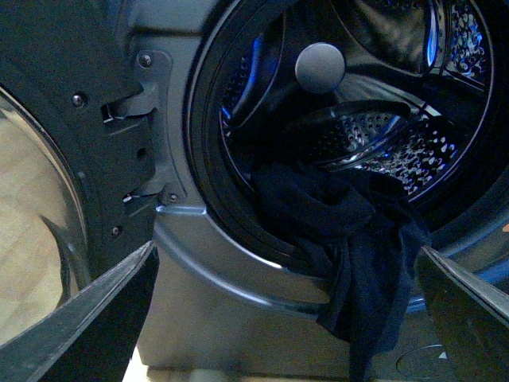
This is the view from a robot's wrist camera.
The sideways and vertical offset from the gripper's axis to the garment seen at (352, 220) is 4.3 inches right and 5.9 inches down.
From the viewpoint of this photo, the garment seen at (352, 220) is 15.0 inches away.
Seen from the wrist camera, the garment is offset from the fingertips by 4.3 inches right.
